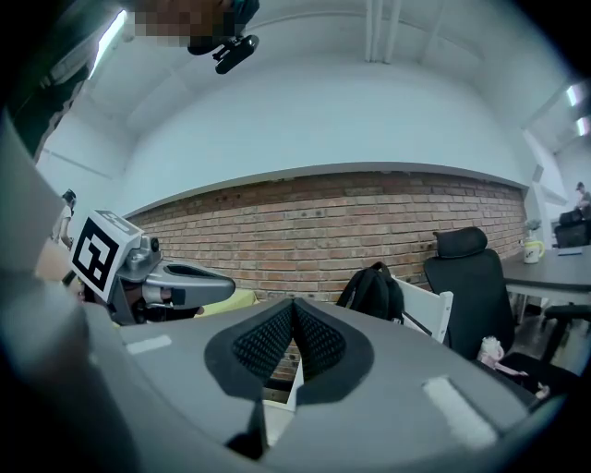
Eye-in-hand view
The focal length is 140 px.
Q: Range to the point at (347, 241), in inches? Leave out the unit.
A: 28.9
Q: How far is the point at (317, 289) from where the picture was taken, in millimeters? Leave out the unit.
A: 727
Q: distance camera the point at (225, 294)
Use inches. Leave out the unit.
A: 6.0
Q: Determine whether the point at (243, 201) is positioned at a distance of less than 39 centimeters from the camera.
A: Nope.
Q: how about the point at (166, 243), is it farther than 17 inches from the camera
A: Yep.
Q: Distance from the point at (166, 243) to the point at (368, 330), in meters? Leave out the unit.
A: 1.561
